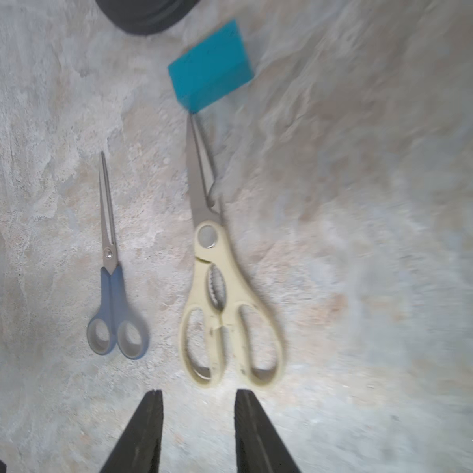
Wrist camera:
(1) Tell me how long the teal block at (211, 71) is, end to end.
Solution: It measures roughly 2.0 inches.
(2) i need the depth for the dark blue scissors at (116, 314)
Solution: About 10.1 inches from the camera.
